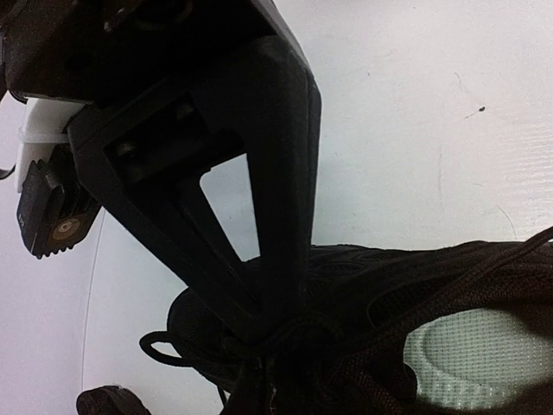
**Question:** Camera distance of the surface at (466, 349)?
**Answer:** 9.3 centimeters.

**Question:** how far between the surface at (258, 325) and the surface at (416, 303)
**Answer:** 5.2 centimeters.

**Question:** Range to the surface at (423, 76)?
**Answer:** 18.5 centimeters.

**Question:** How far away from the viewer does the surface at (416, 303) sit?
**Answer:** 8.4 centimeters.

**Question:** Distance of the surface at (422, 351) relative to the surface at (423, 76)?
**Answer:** 18.4 centimeters.

